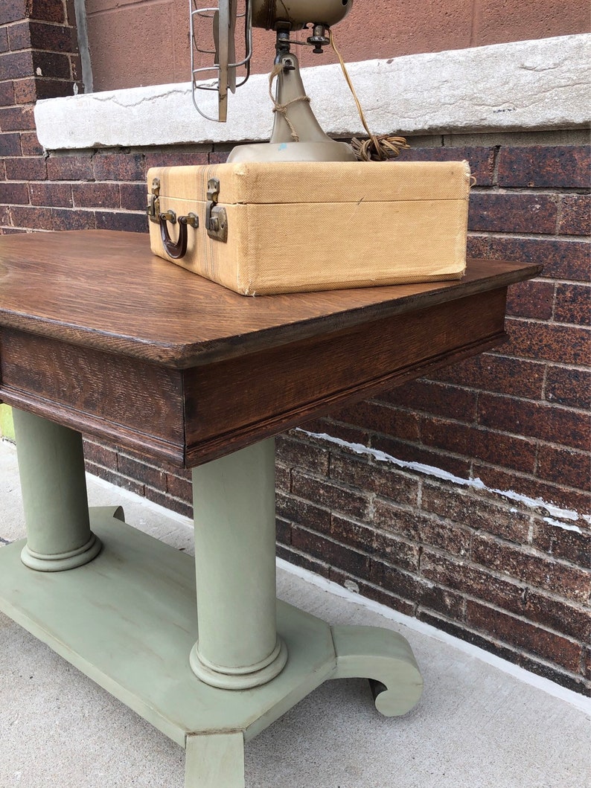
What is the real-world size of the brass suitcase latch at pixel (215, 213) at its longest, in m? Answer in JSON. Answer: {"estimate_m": 0.08}
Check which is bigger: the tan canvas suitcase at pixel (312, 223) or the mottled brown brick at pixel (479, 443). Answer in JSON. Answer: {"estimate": "tan canvas suitcase"}
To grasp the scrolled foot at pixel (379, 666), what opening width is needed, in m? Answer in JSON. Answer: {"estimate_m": 0.09}
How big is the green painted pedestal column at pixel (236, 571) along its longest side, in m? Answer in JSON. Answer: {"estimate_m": 0.37}
